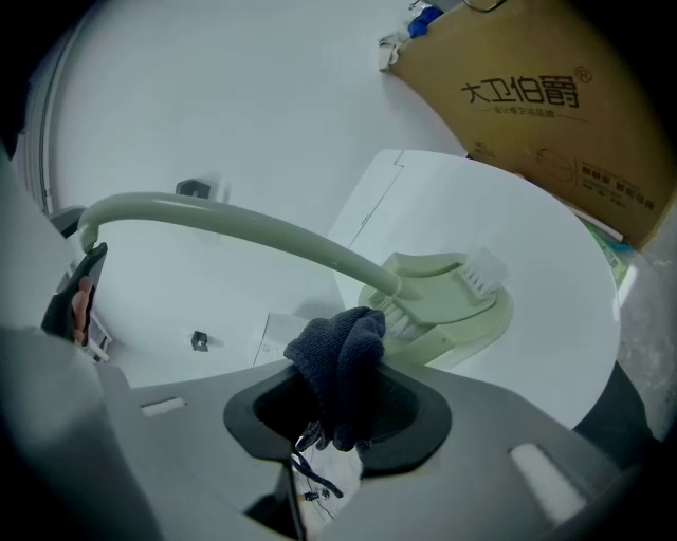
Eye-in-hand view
- Roughly how far is the dark blue cloth seen at (340,365) from pixel (403,194) in the actual scene?
(a) 347mm
(b) 90mm
(c) 177mm
- (a)
- How far away from the viewer does pixel (463,276) sit?
(a) 62mm
(b) 123mm
(c) 242mm
- (b)
- depth from camera for the dark blue cloth seen at (340,365)
(a) 81mm
(b) 54mm
- (a)
- How much extra depth does pixel (403,194) have over pixel (332,255)?
(a) 124mm
(b) 683mm
(c) 219mm
(d) 387mm
- (c)
- Let me know the depth of pixel (209,226).
(a) 230mm
(b) 123mm
(c) 66mm
(d) 35mm
- (c)
- I'd like to know the distance between pixel (209,226) and pixel (423,225).
(a) 285mm
(b) 130mm
(c) 192mm
(d) 87mm
- (a)
- Tell me how far into the scene pixel (346,196) sits, measured from the camera.
(a) 1187mm
(b) 631mm
- (b)
